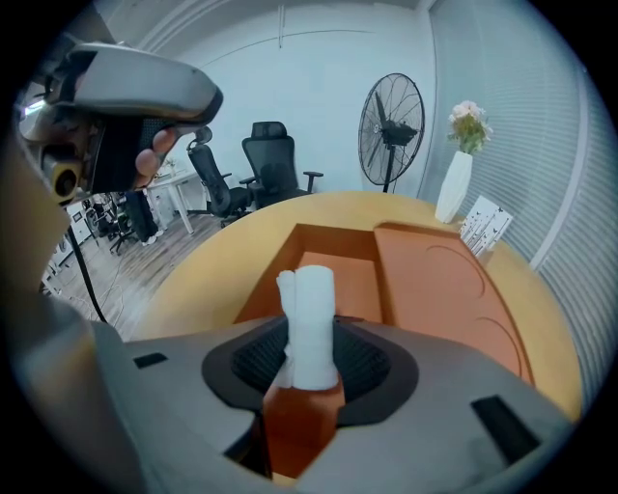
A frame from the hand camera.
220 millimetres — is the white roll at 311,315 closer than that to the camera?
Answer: yep
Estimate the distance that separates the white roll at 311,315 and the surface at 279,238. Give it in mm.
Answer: 219 millimetres
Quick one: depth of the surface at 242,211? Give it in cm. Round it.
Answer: 169 centimetres
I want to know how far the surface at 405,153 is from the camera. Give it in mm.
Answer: 767 millimetres
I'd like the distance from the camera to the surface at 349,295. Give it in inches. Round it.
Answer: 7 inches
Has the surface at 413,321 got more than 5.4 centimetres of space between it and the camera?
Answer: yep
